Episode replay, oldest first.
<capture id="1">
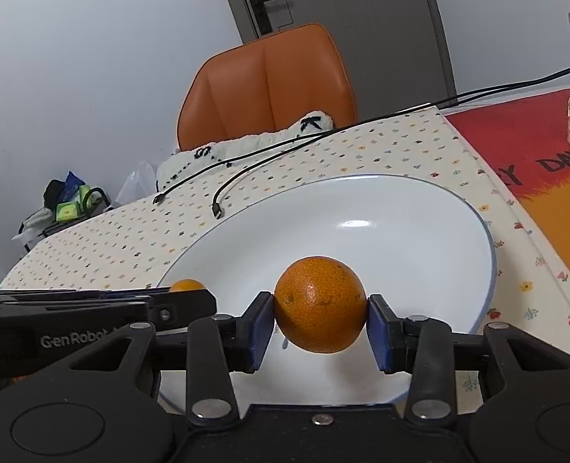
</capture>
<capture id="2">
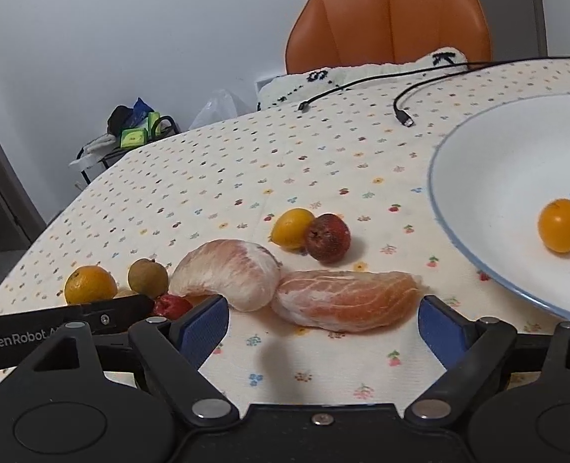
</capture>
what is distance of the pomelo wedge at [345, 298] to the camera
15.9 cm.

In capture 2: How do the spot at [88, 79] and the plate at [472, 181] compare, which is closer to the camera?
The plate at [472, 181].

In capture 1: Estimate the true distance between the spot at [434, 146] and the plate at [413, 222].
17.6 cm.

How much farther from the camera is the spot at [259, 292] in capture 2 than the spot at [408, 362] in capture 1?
8.1 cm.

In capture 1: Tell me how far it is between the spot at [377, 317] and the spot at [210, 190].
40.3 cm.

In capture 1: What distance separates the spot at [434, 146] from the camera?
36.8 cm.

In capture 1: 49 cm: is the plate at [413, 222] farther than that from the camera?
No.

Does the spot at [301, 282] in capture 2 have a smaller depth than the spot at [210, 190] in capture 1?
Yes.

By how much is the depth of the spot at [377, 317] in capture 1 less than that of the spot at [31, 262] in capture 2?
25.3 cm.

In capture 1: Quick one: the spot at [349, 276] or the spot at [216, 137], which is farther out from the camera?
The spot at [216, 137].

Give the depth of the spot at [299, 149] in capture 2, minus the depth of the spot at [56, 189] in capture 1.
-142.7 cm.

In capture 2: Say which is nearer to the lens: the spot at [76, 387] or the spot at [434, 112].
The spot at [76, 387].

